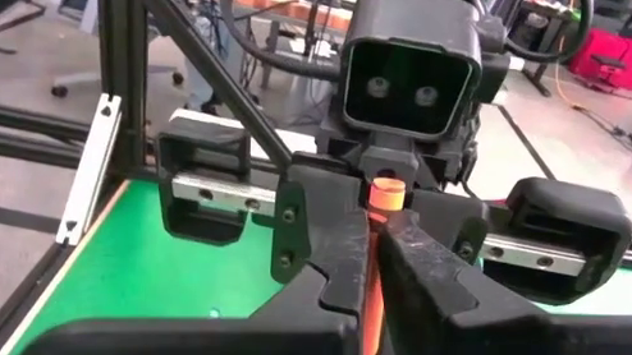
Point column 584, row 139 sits 130.1 in from the camera.
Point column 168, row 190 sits 7.0 in from the camera.
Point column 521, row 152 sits 112.3 in from the camera.
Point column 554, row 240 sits 6.6 in from the camera.
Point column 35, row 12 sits 115.1 in from the camera.
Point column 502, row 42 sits 5.7 in from the camera.
